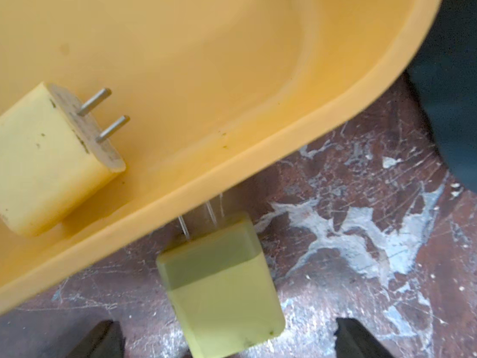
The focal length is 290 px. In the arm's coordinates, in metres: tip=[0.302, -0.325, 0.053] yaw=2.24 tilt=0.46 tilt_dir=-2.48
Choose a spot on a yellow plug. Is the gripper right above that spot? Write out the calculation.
Yellow plug: at (41, 158)
Going straight down, the gripper lands at: (227, 307)
Gap right in the image ~ -0.069 m
Gap up in the image ~ 0.055 m
Image right, in the arm's axes = (cos(yaw), sin(yaw)) = (cos(2.24), sin(2.24)) = (-0.620, 0.784)
Image up, in the arm's axes = (-sin(yaw), cos(yaw)) = (-0.784, -0.620)
Move = gap right * image right + gap up * image up = -0.069 * (-0.620, 0.784) + 0.055 * (-0.784, -0.620) = (0.000, -0.088) m
Goal = tip + move = (0.302, -0.325) + (0.000, -0.088) = (0.302, -0.413) m
Distance to move = sqrt(0.000**2 + (-0.088)**2) = 0.088 m
Lined up (within 0.02 m)? 0.088 >= 0.02, so no
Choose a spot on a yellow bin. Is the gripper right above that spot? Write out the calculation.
Yellow bin: at (244, 24)
Going straight down, the gripper lands at: (227, 307)
Gap right in the image ~ 0.008 m
Gap up in the image ~ 0.111 m
Image right, in the arm's axes = (cos(yaw), sin(yaw)) = (cos(2.24), sin(2.24)) = (-0.620, 0.784)
Image up, in the arm's axes = (-sin(yaw), cos(yaw)) = (-0.784, -0.620)
Move = gap right * image right + gap up * image up = 0.008 * (-0.620, 0.784) + 0.111 * (-0.784, -0.620) = (-0.092, -0.063) m
Goal = tip + move = (0.302, -0.325) + (-0.092, -0.063) = (0.210, -0.388) m
Distance to move = sqrt((-0.092)**2 + (-0.063)**2) = 0.112 m
Lined up (within 0.02 m)? 0.112 >= 0.02, so no
